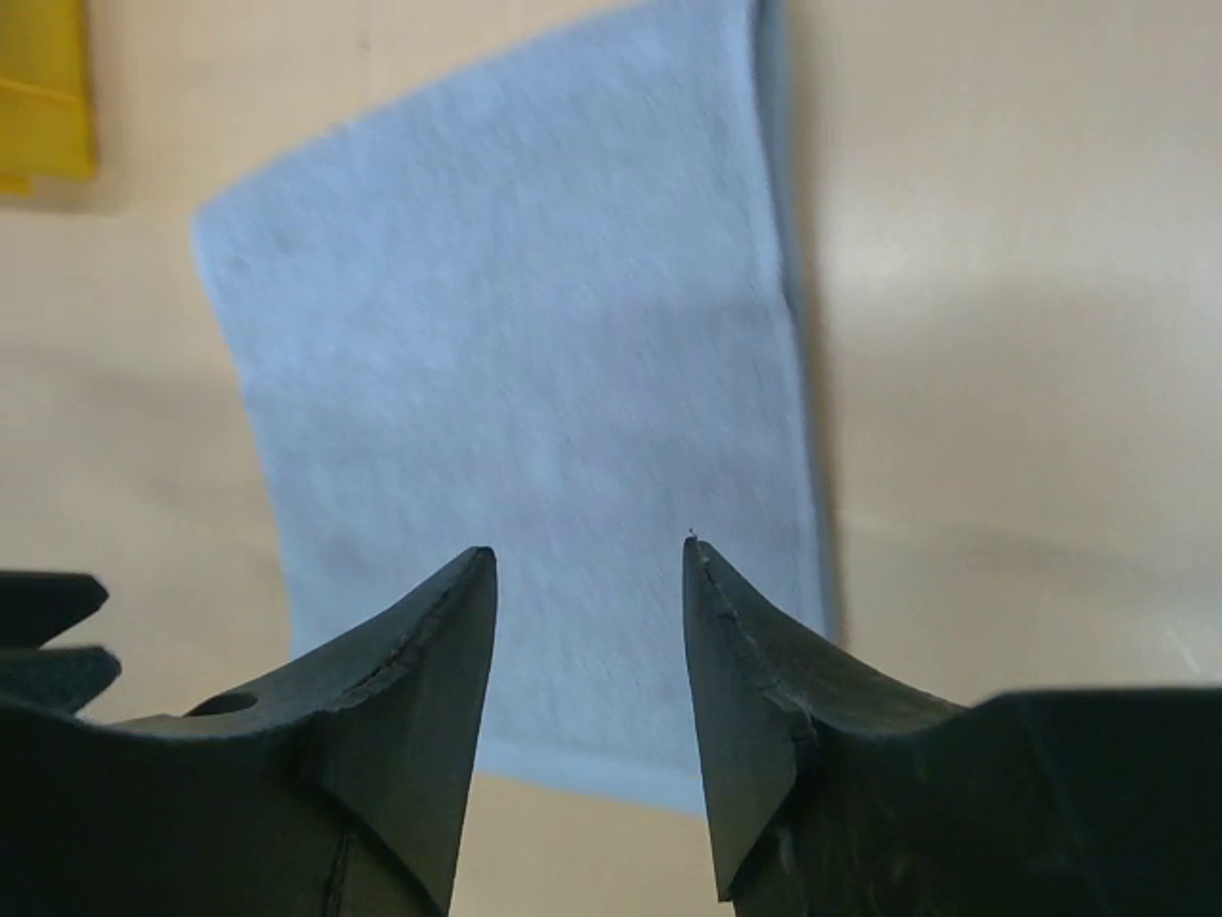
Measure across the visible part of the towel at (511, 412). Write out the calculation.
Physical size ≈ 25.6 cm
Endpoints: (483, 62), (542, 782)
Apparent size = √((542 − 483)² + (782 − 62)²) = 722 px
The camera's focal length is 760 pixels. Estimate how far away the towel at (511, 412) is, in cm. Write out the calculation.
Distance = focal length × physical size ÷ apparent size = 760 × 25.6 ÷ 722 = 26.9 cm
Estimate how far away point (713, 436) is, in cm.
22.5
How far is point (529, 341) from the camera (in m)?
0.257
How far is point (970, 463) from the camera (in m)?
0.190
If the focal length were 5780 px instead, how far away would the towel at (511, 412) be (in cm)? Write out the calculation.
Distance = focal length × physical size ÷ apparent size = 5780 × 25.6 ÷ 722 = 204.9 cm
